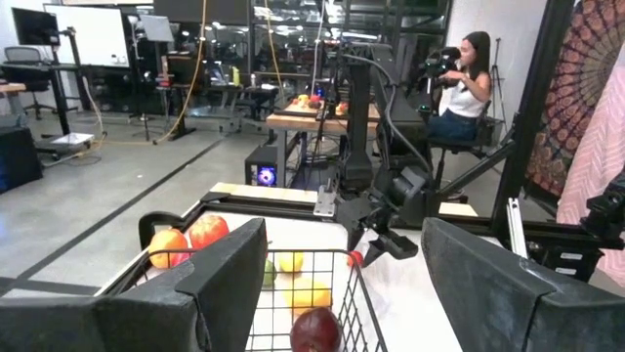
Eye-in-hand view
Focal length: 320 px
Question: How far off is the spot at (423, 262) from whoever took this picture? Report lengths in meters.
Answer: 0.64

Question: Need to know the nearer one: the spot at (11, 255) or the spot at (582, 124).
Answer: spot at (11, 255)

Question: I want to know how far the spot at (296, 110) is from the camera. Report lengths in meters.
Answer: 2.18

